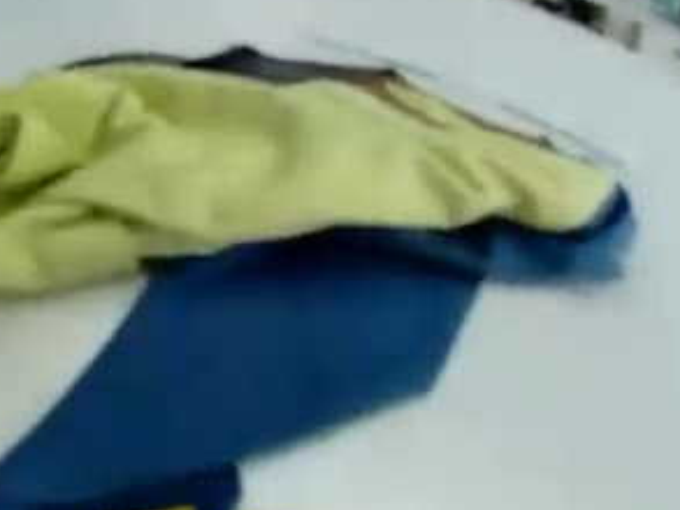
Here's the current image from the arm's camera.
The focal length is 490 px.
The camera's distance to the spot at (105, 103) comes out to 18.6 centimetres.
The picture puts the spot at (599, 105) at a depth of 41.2 centimetres.
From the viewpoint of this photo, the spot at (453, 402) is 15.3 centimetres away.
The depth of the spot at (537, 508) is 12.7 centimetres.
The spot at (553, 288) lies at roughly 20.3 centimetres from the camera.
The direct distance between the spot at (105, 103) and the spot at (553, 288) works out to 21.1 centimetres.
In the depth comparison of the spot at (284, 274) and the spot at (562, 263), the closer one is the spot at (284, 274).
